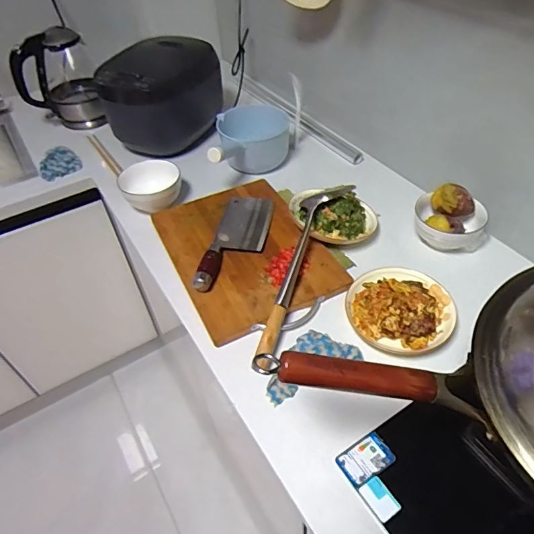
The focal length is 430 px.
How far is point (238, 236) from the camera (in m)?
0.781
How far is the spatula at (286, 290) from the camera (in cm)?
72.3
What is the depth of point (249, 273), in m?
0.790
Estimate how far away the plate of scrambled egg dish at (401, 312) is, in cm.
69.3
